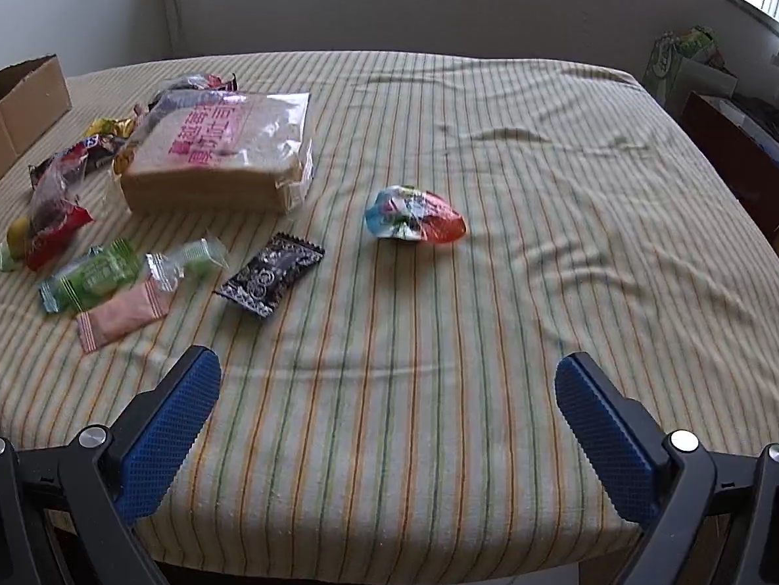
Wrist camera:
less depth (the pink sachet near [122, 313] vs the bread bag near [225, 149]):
pink sachet
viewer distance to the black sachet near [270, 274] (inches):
6.7
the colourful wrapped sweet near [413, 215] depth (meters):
0.189
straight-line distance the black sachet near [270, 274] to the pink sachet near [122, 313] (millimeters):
75
